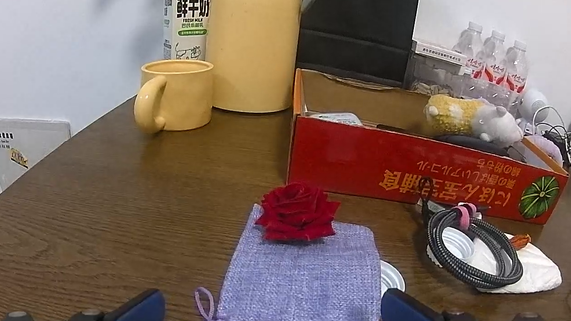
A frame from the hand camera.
If a short strip of tape had to go all the way around its width, which is it more likely to reach around, the yellow mug or the red rose located at (x=296, y=213)? -> the red rose
If the length of the red rose located at (x=296, y=213) is found by multiplying the length of the yellow mug by some factor, would a factor bigger than 1 be wrong? -> yes
If x were measured rightward from the left edge, which of the yellow mug and the image centre would have the higher x, the centre or the object? -> the centre
Suppose the camera faces due south. Is the yellow mug on the east or west side of the white cap located at (x=392, y=275)? -> east
If the yellow mug were perfectly sharp in this shot, would any blur on the red rose located at (x=296, y=213) come from it being behind the focus or in front of the focus? -> in front of the focus
Pulled directly away from the camera, would the yellow mug lead the way ahead of the white cap located at (x=392, y=275)? -> yes
